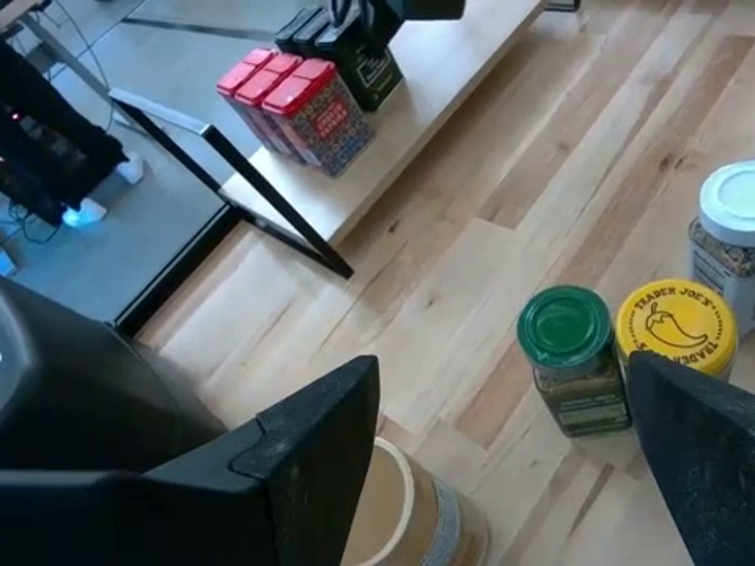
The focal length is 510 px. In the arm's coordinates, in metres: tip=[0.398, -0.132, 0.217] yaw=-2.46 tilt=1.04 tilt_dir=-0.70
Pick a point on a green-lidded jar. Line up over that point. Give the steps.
Green-lidded jar: at (563, 324)
Where the gripper would land: (602, 560)
Gap right in the picture ≈ 0.008 m (measured parallel to the ground, though from here the point appears left of the landing spot)
Gap up in the picture ≈ 0.081 m
Picture right, in the arm's axes = (cos(yaw), sin(yaw)) = (cos(-2.46), sin(-2.46)) = (-0.777, -0.630)
Picture up, in the arm's axes = (-sin(yaw), cos(yaw)) = (0.630, -0.777)
Move = gap right × picture right + gap up × picture up = 0.008 × (-0.777, -0.630) + 0.081 × (0.630, -0.777) = (0.045, -0.068) m
Goal = tip + move = (0.398, -0.132) + (0.045, -0.068) = (0.443, -0.200) m
Length of the move = √(0.045² + (-0.068)²) = 0.082 m
Lined up to begin with (within 0.02 m)? 0.082 ≥ 0.02, so no
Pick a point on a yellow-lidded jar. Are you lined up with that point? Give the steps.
Yellow-lidded jar: at (675, 321)
Where the gripper would land: (602, 560)
Gap right in the picture ≈ 0.055 m
Gap up in the picture ≈ 0.071 m
Picture right, in the arm's axes = (cos(yaw), sin(yaw)) = (cos(-2.46), sin(-2.46)) = (-0.777, -0.630)
Picture up, in the arm's axes = (-sin(yaw), cos(yaw)) = (0.630, -0.777)
Move = gap right × picture right + gap up × picture up = 0.055 × (-0.777, -0.630) + 0.071 × (0.630, -0.777) = (0.002, -0.090) m
Goal = tip + move = (0.398, -0.132) + (0.002, -0.090) = (0.400, -0.222) m
Length of the move = √(0.002² + (-0.090)²) = 0.090 m
Lined up (within 0.02 m)? 0.090 ≥ 0.02, so no
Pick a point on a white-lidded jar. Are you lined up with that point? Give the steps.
White-lidded jar: at (746, 230)
Where the gripper would land: (602, 560)
Gap right in the picture ≈ 0.096 m
Gap up in the picture ≈ 0.111 m
Picture right, in the arm's axes = (cos(yaw), sin(yaw)) = (cos(-2.46), sin(-2.46)) = (-0.777, -0.630)
Picture up, in the arm's axes = (-sin(yaw), cos(yaw)) = (0.630, -0.777)
Move = gap right × picture right + gap up × picture up = 0.096 × (-0.777, -0.630) + 0.111 × (0.630, -0.777) = (-0.005, -0.147) m
Goal = tip + move = (0.398, -0.132) + (-0.005, -0.147) = (0.393, -0.279) m
Length of the move = √((-0.005)² + (-0.147)²) = 0.147 m
Lined up (within 0.02 m)? 0.147 ≥ 0.02, so no
